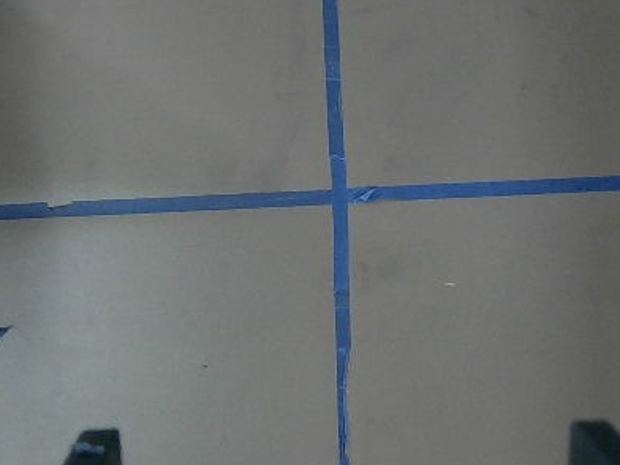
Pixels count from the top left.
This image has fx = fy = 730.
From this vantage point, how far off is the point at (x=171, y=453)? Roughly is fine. approximately 51 cm
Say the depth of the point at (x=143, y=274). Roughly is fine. approximately 49 cm
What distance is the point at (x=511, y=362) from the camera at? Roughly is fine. approximately 51 cm
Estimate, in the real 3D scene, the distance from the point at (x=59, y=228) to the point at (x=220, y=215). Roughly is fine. approximately 11 cm
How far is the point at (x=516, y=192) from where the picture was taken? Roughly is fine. approximately 49 cm
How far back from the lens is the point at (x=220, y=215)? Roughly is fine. approximately 48 cm
